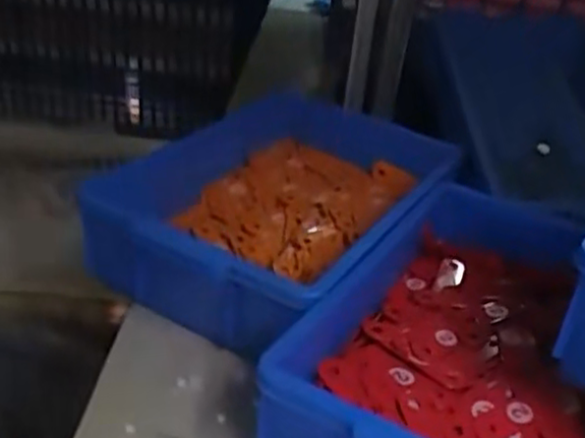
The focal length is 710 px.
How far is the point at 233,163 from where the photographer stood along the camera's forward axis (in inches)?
31.32

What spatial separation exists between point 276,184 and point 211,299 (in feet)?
0.764

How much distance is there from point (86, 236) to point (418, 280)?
297 millimetres

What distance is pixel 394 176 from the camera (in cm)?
81.2

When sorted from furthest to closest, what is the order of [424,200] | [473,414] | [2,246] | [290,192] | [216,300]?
[2,246] → [290,192] → [424,200] → [216,300] → [473,414]

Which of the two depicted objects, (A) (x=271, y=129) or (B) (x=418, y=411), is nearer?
(B) (x=418, y=411)

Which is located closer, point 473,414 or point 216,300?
point 473,414

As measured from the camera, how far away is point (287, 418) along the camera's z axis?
446mm

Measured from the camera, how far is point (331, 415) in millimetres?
418

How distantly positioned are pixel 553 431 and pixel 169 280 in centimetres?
31.4

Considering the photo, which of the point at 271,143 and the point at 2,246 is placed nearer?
the point at 271,143

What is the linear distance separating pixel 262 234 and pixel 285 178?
0.110 meters

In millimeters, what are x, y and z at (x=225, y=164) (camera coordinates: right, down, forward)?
(-74, -60, 784)

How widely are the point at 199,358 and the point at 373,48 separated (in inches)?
20.11

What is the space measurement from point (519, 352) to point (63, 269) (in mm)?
723

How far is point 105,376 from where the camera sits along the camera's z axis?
0.550 metres

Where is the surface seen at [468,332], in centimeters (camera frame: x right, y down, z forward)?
(14.2, 9.1, 56.8)

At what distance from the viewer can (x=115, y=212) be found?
0.572 m

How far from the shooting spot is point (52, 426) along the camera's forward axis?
1.023 meters

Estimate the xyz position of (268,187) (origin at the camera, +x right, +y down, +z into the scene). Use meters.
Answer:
(-0.026, -0.034, 0.770)

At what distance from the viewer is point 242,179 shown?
78.4 centimetres

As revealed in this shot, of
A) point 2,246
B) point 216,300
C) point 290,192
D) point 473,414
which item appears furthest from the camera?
point 2,246

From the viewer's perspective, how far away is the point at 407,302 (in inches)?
24.21
